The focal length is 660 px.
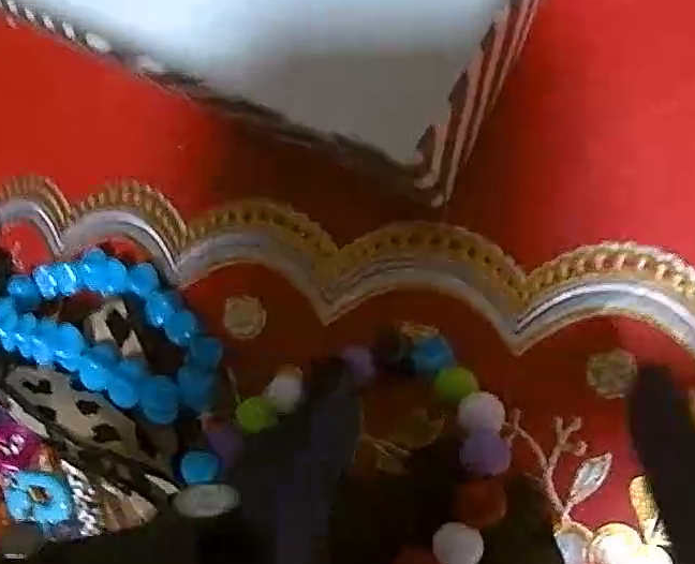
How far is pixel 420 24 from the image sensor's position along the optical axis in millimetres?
162

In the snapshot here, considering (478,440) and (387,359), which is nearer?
(478,440)

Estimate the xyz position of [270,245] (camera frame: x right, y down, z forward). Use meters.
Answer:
(-0.020, -0.009, 0.166)

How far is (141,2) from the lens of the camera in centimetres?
19.6

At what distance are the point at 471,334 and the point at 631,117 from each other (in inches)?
2.55

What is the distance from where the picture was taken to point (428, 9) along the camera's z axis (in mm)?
162

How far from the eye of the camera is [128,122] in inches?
7.44

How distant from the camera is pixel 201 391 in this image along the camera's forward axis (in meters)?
0.151

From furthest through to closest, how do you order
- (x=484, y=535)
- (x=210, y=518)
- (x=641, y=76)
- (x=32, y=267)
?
(x=32, y=267)
(x=641, y=76)
(x=484, y=535)
(x=210, y=518)

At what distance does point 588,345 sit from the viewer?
138mm

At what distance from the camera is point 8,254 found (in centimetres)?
19.6

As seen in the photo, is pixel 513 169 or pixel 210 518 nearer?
pixel 210 518

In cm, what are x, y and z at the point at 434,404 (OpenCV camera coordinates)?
(1.9, 2.8, 14.6)

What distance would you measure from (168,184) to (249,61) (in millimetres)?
41

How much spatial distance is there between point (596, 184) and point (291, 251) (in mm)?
76

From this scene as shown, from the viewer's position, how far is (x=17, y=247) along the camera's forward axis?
195 mm

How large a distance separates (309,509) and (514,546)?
5.3 centimetres

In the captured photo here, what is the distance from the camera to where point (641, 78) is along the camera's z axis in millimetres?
144

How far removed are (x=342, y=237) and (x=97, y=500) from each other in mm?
90

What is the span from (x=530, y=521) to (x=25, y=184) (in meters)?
0.180

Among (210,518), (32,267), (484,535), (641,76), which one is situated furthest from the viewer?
(32,267)

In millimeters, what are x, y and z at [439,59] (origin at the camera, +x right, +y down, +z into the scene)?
(22, -56, 158)

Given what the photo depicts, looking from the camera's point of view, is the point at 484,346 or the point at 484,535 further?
the point at 484,346
